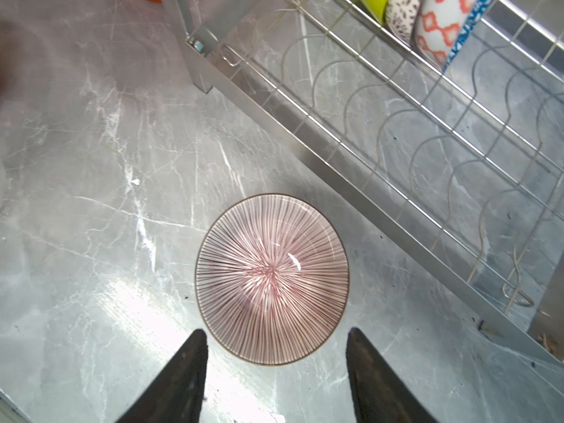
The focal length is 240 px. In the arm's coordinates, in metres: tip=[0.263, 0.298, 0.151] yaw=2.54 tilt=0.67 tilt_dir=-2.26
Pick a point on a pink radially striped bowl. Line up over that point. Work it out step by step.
Pink radially striped bowl: at (271, 278)
Going straight down, the gripper lands at: (269, 295)
Offset right in the picture ≈ 0.002 m
Offset up in the picture ≈ 0.015 m
Picture right, in the arm's axes = (cos(yaw), sin(yaw)) = (cos(2.54), sin(2.54)) = (-0.824, 0.566)
Picture up, in the arm's axes = (-sin(yaw), cos(yaw)) = (-0.566, -0.824)
Move = offset right · picture right + offset up · picture up = 0.002 · (-0.824, 0.566) + 0.015 · (-0.566, -0.824) = (-0.010, -0.011) m
Goal = tip + move = (0.263, 0.298) + (-0.010, -0.011) = (0.253, 0.287) m
Length of the move = √((-0.010)² + (-0.011)²) = 0.015 m
Already lined up (within 0.02 m)? 0.015 < 0.02, so yes
